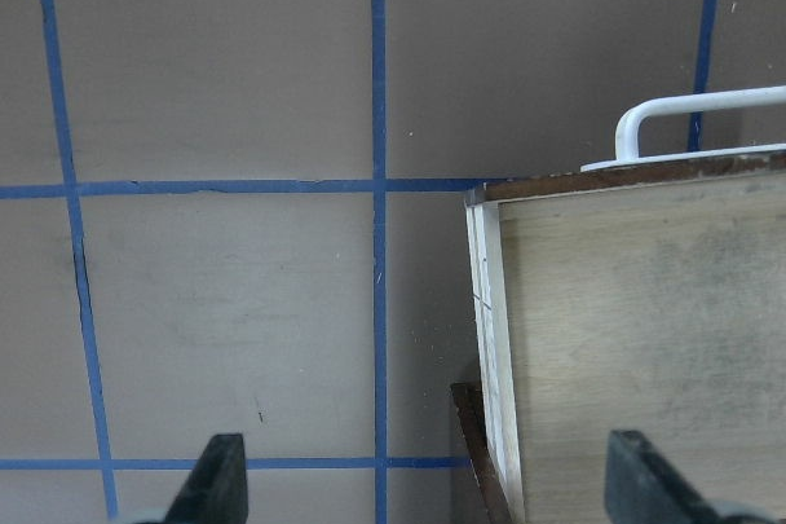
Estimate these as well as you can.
- What is the handle's position relative to the fingertips, in the tool frame?
- 18.7 cm to the right; 10.7 cm up; 18.9 cm forward.
